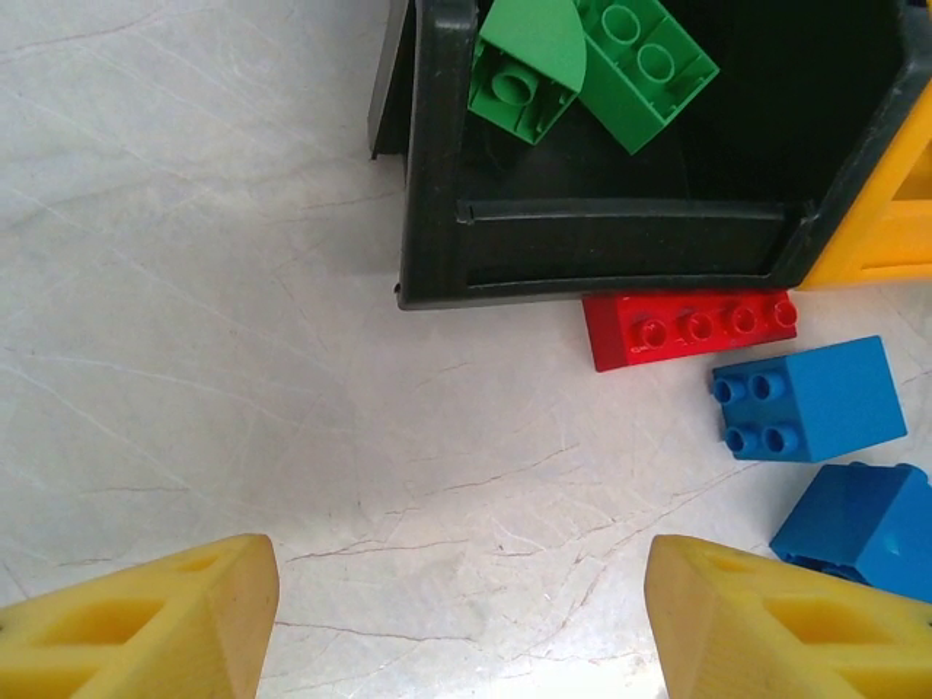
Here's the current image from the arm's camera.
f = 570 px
If you want to line up with the black bin at (x=612, y=278), is it a left or a right move? Looks like right.
Up-down offset from the TCP line to the black bin at (x=612, y=278), per the wrist camera? Around 2.4 cm up, I think.
